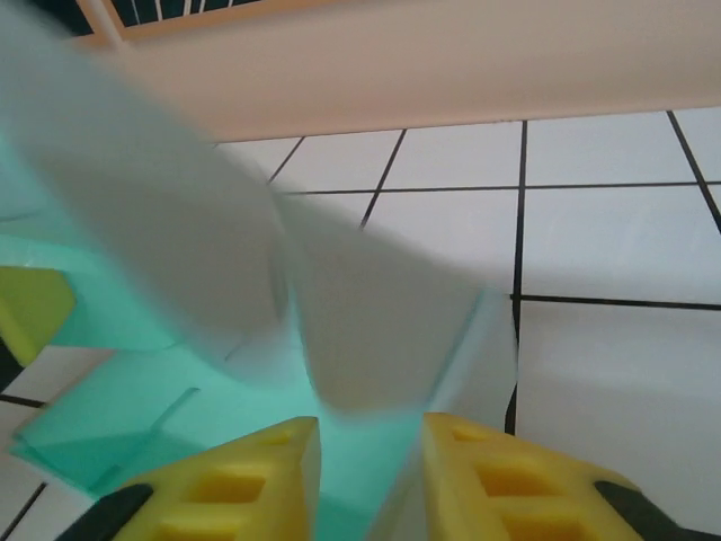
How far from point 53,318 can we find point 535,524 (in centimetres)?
15.7

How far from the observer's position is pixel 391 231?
287mm

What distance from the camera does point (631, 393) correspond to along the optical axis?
17.5cm

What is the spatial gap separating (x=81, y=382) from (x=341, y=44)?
1.093 feet

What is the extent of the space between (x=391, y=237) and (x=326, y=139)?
172 mm

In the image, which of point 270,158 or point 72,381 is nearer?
point 72,381

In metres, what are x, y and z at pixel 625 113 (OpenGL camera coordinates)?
(0.212, 0.129, -0.352)

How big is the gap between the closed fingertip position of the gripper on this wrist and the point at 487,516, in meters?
0.040

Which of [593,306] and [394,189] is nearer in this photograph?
[593,306]

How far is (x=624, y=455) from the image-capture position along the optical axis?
6.27 inches

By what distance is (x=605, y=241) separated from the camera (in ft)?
0.787

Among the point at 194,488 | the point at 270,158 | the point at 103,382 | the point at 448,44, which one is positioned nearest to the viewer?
the point at 194,488

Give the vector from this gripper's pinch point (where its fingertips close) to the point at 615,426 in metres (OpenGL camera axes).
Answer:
(0.095, -0.023, -0.074)

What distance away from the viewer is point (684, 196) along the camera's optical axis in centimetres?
25.3

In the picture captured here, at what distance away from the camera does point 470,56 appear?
0.369m

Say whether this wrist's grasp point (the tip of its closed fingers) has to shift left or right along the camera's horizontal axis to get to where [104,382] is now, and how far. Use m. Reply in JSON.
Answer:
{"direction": "left", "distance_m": 0.137}

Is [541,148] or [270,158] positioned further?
[270,158]

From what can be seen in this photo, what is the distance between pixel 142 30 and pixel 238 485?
1.652 feet

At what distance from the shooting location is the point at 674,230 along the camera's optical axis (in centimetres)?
23.5

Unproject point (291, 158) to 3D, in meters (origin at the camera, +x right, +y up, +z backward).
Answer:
(-0.061, 0.104, -0.397)

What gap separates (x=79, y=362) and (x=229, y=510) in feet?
0.814

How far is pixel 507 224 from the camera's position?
268 millimetres

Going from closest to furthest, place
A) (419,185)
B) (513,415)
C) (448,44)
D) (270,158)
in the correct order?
1. (513,415)
2. (419,185)
3. (448,44)
4. (270,158)

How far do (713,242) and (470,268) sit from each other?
121mm

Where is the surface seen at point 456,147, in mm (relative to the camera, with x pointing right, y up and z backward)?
(76, 101, -349)

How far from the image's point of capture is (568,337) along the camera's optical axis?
201 millimetres

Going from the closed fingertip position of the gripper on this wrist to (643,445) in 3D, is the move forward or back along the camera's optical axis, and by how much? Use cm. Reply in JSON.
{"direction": "forward", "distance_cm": 6.7}
